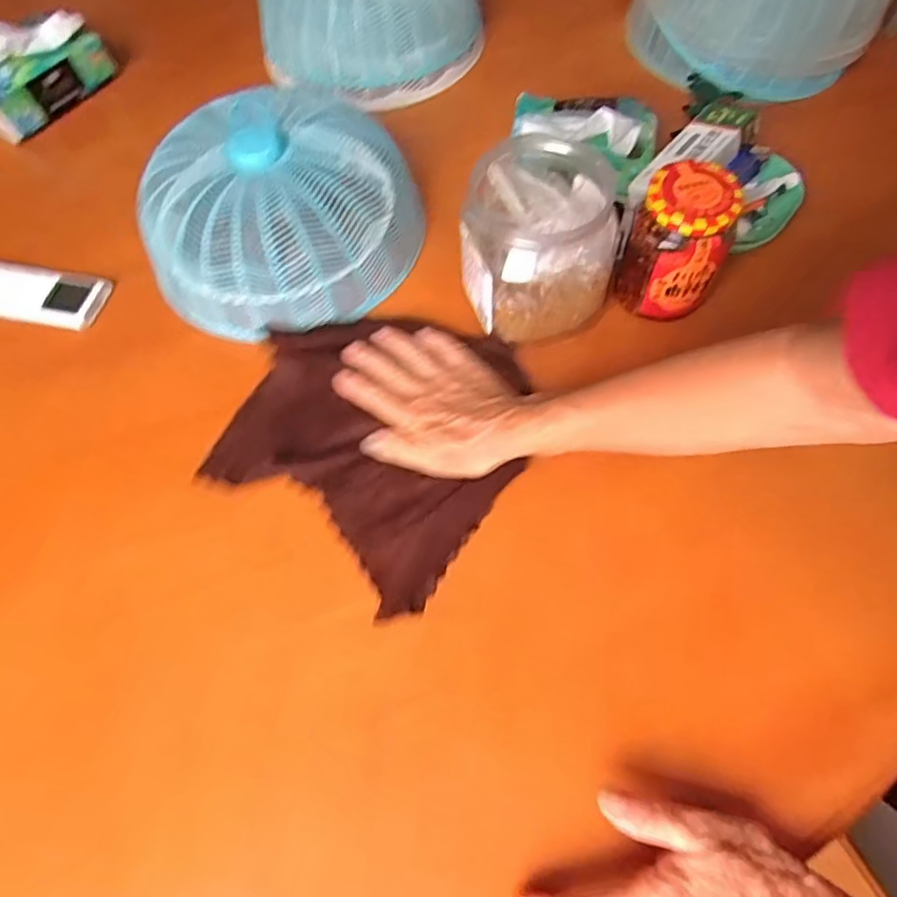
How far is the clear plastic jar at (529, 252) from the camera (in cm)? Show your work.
Edges: (535, 134), (535, 343)
Real size ≈ 15.9 cm
Apparent size = 343 - 134 = 209 px
Focal length ≈ 640 px
Depth = focal length × real size / apparent size = 640 × 15.9 / 209 = 48.7 cm
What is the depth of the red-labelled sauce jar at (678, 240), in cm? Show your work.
Edges: (705, 162), (652, 320)
Real size ≈ 12.9 cm
Apparent size = √((705 - 652)² + (320 - 162)²) = 167 px
Depth = focal length × real size / apparent size = 640 × 12.9 / 167 = 49.4 cm
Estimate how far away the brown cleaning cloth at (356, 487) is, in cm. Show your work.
Edges: (511, 348), (359, 563)
Real size ≈ 20.0 cm
Apparent size = √((511 - 359)² + (563 - 348)²) = 263 px
Depth = focal length × real size / apparent size = 640 × 20.0 / 263 = 48.7 cm
